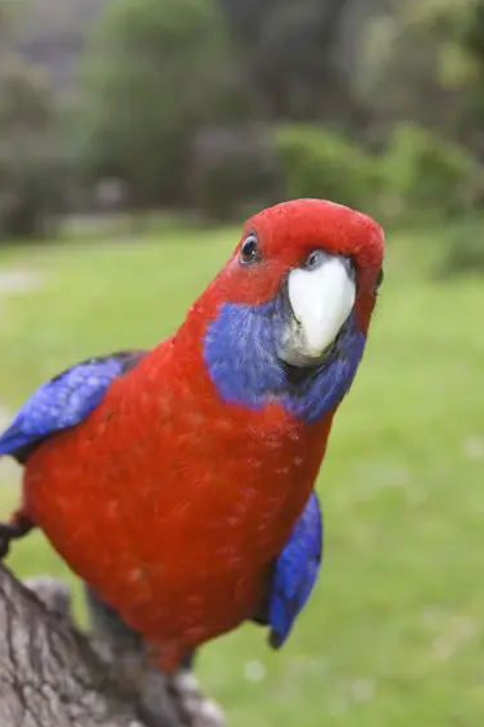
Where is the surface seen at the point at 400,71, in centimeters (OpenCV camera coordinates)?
(211, -391, 1191)

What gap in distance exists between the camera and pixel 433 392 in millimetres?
4568

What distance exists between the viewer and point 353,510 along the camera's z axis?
3.41 meters

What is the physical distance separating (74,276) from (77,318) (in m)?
2.24

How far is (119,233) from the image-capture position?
46.8ft

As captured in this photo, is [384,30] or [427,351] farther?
[384,30]

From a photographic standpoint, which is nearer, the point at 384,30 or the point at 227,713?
the point at 227,713

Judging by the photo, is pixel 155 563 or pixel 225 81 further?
pixel 225 81

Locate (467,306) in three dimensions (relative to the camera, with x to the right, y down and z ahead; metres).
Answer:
(1.55, -0.39, 6.11)

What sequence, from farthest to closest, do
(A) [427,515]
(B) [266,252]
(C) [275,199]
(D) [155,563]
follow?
(C) [275,199] > (A) [427,515] > (D) [155,563] > (B) [266,252]

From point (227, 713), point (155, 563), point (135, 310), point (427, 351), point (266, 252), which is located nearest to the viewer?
point (266, 252)

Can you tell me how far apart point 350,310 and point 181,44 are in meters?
16.7

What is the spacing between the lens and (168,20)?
16159mm

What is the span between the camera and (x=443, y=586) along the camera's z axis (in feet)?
9.37

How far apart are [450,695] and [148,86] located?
597 inches

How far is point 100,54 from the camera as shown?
54.4 ft

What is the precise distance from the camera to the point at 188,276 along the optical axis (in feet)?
26.3

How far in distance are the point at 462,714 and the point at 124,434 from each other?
1673 millimetres

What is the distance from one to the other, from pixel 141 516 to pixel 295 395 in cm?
27

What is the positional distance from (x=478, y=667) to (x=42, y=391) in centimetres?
180

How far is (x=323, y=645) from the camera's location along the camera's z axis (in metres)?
2.65

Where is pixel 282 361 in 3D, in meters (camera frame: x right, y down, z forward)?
(0.04, 0.00, 0.86)

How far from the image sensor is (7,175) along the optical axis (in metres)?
13.4
